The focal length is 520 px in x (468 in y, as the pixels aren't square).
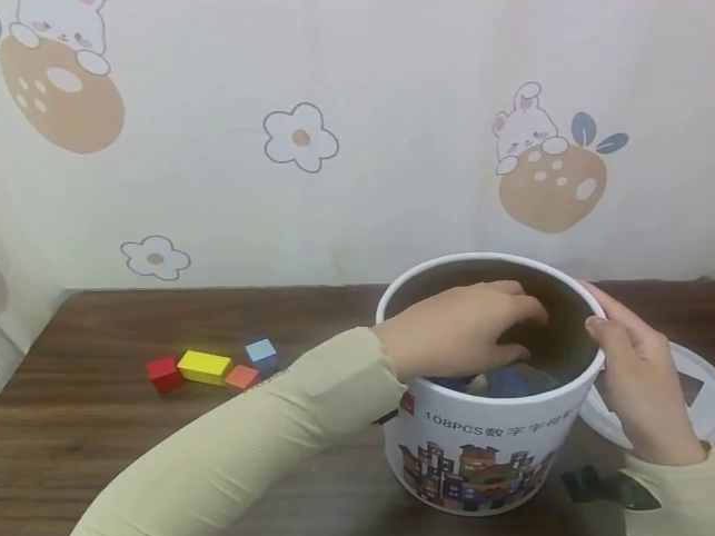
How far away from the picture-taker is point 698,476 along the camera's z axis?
32.0cm

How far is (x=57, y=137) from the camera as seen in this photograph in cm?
61.0

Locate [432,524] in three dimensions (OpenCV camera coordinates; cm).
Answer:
(7.3, 27.3, 47.4)

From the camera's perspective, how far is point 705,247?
26.53 inches

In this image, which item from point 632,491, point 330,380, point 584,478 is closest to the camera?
point 330,380

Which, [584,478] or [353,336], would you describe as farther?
[584,478]

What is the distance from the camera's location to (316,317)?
0.70 metres

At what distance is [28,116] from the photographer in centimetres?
59.9

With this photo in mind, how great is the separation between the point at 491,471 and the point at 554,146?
413 mm

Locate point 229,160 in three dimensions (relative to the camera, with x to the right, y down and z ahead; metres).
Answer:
(-0.149, -0.138, 0.632)

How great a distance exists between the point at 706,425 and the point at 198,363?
1.878 ft

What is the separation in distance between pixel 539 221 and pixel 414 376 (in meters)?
0.41

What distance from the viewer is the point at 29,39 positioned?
0.53m

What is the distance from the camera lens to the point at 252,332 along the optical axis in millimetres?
681

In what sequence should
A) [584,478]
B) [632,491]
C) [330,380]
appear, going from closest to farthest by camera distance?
1. [330,380]
2. [632,491]
3. [584,478]

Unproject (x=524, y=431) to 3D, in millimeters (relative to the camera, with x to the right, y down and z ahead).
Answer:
(121, 131, 359)

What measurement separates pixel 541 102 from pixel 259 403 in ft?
1.57

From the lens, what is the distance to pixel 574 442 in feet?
1.70

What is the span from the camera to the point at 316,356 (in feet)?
1.09

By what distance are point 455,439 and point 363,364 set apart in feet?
0.40

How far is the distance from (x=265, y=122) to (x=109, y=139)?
17.4 cm

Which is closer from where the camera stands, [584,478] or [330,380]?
[330,380]
